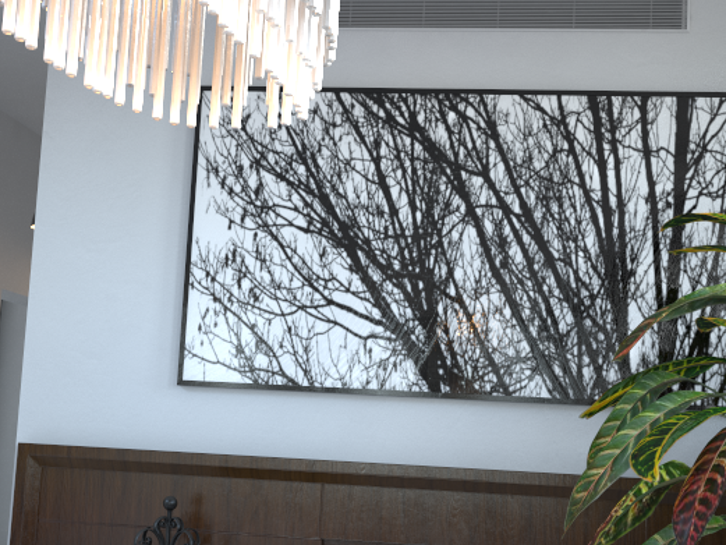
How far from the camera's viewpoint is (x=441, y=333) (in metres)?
5.00

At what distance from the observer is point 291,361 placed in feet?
16.6

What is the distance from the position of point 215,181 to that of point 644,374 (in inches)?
77.9

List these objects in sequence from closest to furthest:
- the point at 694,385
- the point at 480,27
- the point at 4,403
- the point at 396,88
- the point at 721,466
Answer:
the point at 721,466 → the point at 694,385 → the point at 396,88 → the point at 480,27 → the point at 4,403

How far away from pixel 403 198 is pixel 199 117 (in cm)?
94

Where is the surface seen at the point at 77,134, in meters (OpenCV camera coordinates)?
(-1.24, -0.60, 5.35)

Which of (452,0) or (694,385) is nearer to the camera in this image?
(694,385)

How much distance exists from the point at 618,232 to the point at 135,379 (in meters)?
2.08

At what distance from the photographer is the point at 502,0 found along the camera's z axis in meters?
5.19

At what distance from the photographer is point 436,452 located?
4966 mm

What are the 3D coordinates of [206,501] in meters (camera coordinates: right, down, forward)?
(-0.64, 0.93, 5.02)

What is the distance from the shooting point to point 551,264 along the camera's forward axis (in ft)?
16.3

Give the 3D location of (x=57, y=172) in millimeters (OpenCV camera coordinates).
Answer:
(-1323, -434, 5337)

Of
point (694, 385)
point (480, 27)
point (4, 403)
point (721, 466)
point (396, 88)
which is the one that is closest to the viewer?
point (721, 466)

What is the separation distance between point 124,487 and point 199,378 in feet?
1.78

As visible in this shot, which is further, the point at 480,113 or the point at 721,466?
the point at 480,113

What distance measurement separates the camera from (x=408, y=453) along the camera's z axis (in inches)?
196

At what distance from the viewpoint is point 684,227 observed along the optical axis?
494 cm

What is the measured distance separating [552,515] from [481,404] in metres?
0.51

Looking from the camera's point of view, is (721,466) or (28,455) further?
(28,455)

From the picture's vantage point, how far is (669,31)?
16.7 feet

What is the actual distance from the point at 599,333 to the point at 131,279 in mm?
1960

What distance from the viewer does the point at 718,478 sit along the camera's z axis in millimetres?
3337
